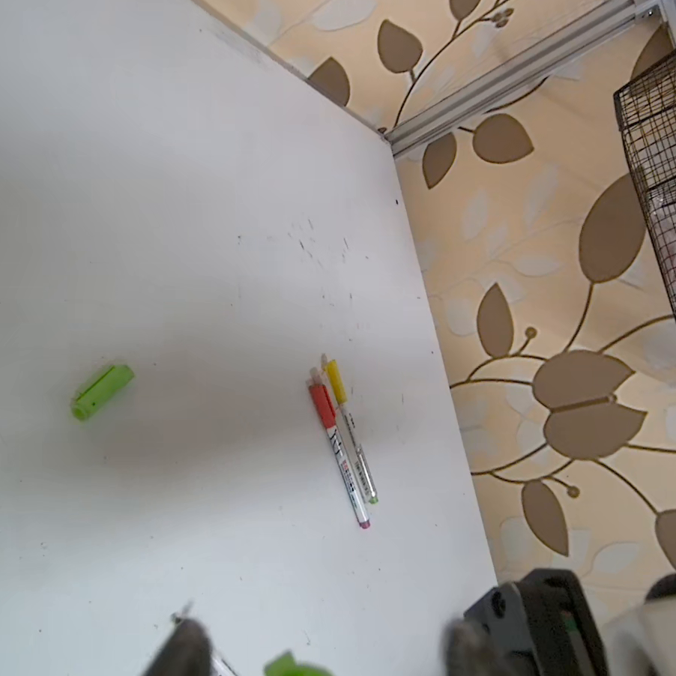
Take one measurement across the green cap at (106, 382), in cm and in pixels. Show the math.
Physical span ~ 4.1 cm
Edges: (72, 414), (126, 365)
Apparent span = sqrt((126 - 72)**2 + (414 - 365)**2) = 73 px
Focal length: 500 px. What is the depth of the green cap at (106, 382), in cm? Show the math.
Depth = focal length * physical span / apparent span = 500 * 4.1 / 73 = 28.1 cm
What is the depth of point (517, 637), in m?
0.159
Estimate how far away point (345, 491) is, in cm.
47.6
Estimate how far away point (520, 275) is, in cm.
76.2
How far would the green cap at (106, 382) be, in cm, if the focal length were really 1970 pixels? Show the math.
Depth = focal length * physical span / apparent span = 1970 * 4.1 / 73 = 110.6 cm
